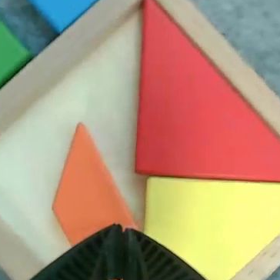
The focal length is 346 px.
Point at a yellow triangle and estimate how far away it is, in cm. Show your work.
Pixel: (222, 224)
Edge pixels: (231, 277), (236, 181)
Span in the image = sqrt((236 - 231)^2 + (277 - 181)^2) = 96 px
Real span ≈ 3.6 cm
Depth = focal length * real span / span in the image = 346 * 3.6 / 96 = 13.0 cm
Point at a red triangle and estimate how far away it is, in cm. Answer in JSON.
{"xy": [198, 124], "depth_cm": 13.4}
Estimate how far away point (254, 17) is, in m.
0.144
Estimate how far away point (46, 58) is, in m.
0.134
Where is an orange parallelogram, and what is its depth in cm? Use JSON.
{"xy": [87, 188], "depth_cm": 13.6}
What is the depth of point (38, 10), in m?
0.135
